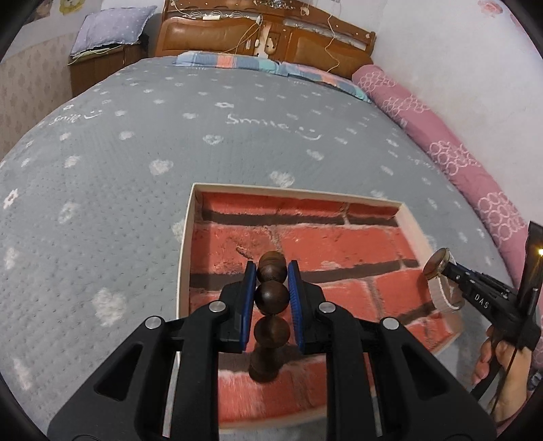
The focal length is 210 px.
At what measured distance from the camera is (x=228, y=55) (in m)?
0.981

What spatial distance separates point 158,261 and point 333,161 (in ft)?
1.206

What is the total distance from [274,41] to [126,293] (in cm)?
173.5

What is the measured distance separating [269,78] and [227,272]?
41.36 inches

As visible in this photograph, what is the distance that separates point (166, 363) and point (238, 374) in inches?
4.67

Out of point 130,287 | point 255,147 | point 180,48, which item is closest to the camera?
point 130,287

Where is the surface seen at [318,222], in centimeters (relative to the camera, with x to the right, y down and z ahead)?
(6.3, 0.8, 27.7)

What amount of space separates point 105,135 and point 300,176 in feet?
1.344

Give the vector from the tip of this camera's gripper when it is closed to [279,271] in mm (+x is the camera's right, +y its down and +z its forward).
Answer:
(5, -3, -14)

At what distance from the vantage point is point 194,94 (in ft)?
1.780

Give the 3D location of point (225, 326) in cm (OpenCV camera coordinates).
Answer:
(-1.7, 4.0, 6.8)

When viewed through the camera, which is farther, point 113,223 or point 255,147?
point 255,147

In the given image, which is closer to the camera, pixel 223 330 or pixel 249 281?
pixel 223 330

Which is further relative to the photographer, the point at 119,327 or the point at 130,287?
the point at 130,287

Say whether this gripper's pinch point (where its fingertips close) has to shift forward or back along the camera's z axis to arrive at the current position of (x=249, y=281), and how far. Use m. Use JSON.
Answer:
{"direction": "back", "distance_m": 0.037}

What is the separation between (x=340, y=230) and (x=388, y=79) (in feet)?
4.991

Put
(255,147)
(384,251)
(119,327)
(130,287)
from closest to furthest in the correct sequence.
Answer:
(119,327)
(130,287)
(384,251)
(255,147)

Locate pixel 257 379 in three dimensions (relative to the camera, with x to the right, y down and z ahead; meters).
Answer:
(-0.012, 0.136, 0.136)

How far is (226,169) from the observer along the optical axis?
12.27 inches

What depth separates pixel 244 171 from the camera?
12.41 inches

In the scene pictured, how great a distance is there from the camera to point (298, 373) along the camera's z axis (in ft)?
0.475

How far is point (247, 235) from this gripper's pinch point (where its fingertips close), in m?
0.109

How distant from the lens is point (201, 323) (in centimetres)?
6.3

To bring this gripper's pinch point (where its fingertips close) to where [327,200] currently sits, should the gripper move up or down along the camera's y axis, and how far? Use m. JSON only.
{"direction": "up", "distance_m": 0.056}

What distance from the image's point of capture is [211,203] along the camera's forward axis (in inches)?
9.64

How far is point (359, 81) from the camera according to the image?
4.041ft

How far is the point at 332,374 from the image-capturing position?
0.044 m
